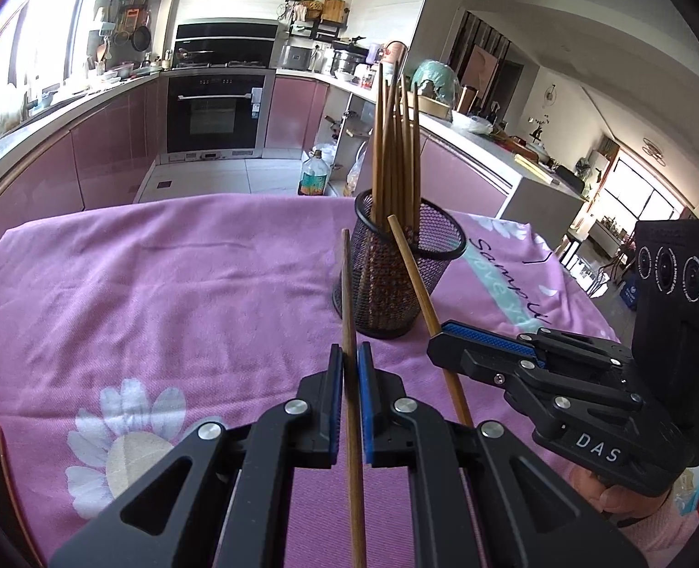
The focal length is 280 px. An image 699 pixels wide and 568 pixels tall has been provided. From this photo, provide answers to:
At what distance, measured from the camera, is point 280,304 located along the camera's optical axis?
236mm

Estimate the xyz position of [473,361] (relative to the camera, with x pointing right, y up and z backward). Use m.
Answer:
(0.055, -0.035, -0.114)

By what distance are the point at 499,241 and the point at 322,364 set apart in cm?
39.4

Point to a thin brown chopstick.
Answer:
[347,295]

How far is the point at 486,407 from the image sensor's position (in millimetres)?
207

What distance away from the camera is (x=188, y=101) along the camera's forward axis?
60.82 inches

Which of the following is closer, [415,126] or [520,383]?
[520,383]

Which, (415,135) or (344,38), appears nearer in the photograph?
(415,135)

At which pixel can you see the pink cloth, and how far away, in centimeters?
(163, 281), 21.4 centimeters

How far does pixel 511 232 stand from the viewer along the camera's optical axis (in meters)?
0.482

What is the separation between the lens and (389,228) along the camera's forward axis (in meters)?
0.225

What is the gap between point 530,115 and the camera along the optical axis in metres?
3.359

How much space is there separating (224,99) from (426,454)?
2394 millimetres

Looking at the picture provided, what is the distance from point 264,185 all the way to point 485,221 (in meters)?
1.740

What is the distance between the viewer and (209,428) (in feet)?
0.217

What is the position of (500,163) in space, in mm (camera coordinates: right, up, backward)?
(425, 337, -655)

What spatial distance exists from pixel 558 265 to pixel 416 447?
20.56 inches

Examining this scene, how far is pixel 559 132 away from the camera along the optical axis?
139.12 inches

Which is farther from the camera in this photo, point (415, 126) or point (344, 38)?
point (344, 38)
